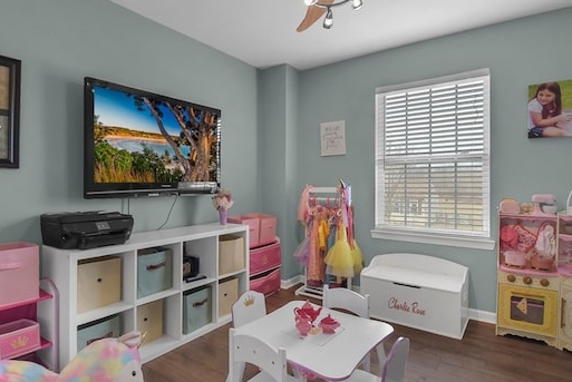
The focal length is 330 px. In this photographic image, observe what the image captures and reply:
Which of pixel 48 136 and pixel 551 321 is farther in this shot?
pixel 551 321

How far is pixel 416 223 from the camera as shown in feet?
11.2

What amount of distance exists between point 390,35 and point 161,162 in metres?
2.37

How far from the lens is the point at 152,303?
2435mm

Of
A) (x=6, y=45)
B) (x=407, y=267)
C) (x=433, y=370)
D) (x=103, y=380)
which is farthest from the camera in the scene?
(x=407, y=267)

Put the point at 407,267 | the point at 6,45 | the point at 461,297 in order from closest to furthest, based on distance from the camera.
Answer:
1. the point at 6,45
2. the point at 461,297
3. the point at 407,267

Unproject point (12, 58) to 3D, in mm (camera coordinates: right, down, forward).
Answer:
(-1665, -807, 1908)

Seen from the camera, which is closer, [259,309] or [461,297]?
[259,309]

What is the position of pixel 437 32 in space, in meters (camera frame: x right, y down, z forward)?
(1.37, -1.44, 3.13)

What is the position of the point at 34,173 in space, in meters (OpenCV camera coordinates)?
(-1.63, -0.11, 2.03)

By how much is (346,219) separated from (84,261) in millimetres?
2334

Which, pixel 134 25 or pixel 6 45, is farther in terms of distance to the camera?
pixel 134 25

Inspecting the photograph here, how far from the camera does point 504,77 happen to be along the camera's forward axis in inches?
116

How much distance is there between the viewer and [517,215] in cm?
275

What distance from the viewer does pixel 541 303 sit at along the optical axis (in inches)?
105

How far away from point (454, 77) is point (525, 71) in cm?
51

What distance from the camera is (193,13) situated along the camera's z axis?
2.65m

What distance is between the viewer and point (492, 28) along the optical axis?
3.01 m

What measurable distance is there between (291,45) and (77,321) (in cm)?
293

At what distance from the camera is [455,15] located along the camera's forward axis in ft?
9.21

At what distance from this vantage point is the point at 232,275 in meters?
3.07

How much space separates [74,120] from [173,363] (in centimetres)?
183

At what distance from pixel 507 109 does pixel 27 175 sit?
3.69 meters
